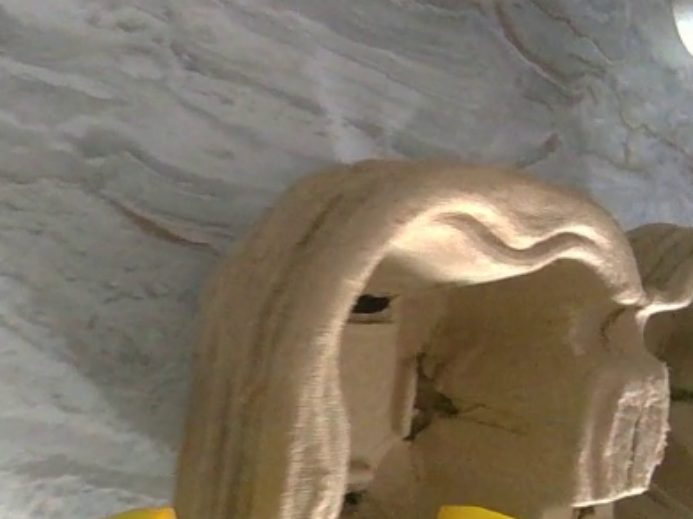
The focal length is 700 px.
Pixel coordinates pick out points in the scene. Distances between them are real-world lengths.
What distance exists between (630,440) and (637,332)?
24 millimetres

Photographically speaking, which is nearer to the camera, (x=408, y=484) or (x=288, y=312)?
(x=288, y=312)

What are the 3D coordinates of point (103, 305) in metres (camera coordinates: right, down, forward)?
(-0.053, 0.010, 0.148)

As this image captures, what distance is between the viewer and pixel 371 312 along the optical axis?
0.568 feet

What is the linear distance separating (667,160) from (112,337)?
0.770 feet

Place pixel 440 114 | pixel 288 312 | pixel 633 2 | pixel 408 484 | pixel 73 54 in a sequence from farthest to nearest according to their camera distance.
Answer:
1. pixel 633 2
2. pixel 440 114
3. pixel 408 484
4. pixel 73 54
5. pixel 288 312

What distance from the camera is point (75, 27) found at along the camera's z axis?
0.140m

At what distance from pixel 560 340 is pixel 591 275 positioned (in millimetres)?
17

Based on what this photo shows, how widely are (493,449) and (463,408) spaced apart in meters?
0.014

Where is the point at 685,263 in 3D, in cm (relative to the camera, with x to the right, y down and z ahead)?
(7.7, 0.1, 16.4)

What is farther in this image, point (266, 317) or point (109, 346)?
point (109, 346)

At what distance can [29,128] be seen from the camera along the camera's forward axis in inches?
5.33

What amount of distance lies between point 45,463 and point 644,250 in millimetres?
148

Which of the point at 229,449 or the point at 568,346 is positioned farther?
the point at 568,346

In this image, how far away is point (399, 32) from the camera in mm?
195

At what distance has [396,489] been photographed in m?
0.173

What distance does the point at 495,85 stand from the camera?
0.221m

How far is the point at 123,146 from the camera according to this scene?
14.8 centimetres

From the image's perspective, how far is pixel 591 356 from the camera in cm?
15.3

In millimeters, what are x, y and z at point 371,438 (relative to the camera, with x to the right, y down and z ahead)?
(6, 46, 178)

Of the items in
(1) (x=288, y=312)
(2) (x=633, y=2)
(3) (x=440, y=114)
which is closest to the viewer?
(1) (x=288, y=312)

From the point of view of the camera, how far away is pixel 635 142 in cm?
27.3
